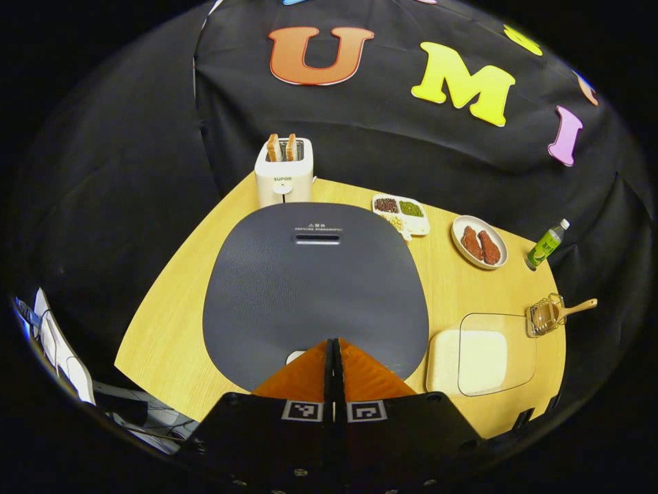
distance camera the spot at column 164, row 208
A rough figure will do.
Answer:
608mm
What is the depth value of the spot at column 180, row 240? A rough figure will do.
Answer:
738mm
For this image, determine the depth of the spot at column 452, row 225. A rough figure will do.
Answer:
548mm
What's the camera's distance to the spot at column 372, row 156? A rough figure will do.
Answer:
626mm
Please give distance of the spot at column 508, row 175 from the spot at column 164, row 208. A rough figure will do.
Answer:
1222mm
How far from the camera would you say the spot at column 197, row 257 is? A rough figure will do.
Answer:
413mm
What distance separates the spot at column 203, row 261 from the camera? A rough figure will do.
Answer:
409mm
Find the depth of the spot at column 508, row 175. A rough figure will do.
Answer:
538mm
